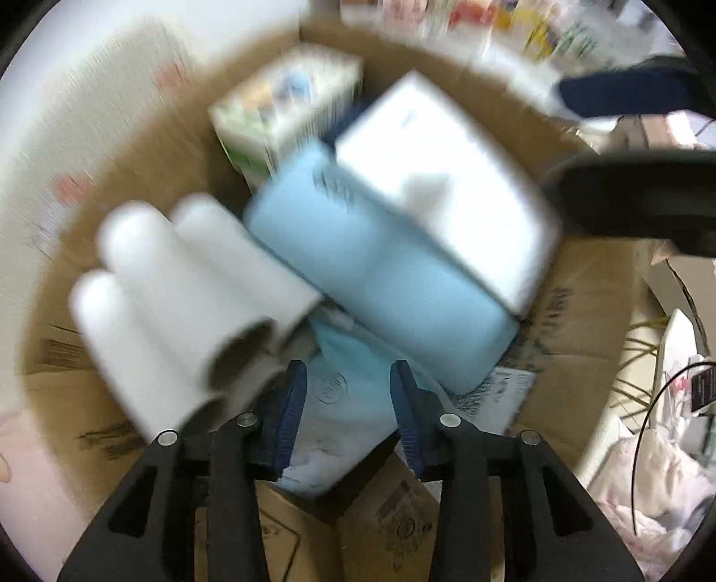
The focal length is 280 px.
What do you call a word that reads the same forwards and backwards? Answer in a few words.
A palindrome
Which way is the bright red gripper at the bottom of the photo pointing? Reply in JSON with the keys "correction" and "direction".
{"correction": "the gripper is black, not bright red", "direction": "up into the box"}
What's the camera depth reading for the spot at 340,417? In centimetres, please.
~15.4 cm.
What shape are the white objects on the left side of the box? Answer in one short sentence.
They are long, hollow cylinders.
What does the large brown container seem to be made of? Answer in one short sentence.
It seems to be made of cardboard.
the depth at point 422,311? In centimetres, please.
~14.4 cm.
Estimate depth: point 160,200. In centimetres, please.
~14.0 cm.
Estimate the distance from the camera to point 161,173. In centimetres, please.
~12.9 cm.
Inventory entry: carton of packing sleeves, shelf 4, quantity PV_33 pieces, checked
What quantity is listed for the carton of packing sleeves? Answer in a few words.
PV_33 pieces
